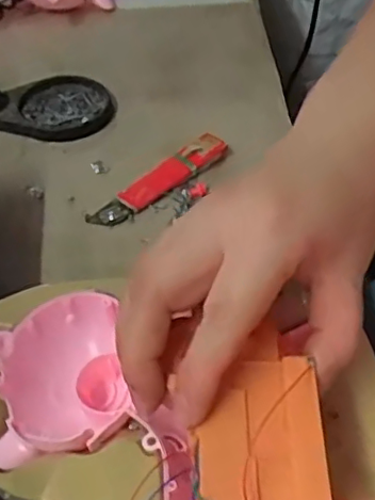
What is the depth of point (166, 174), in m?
0.393
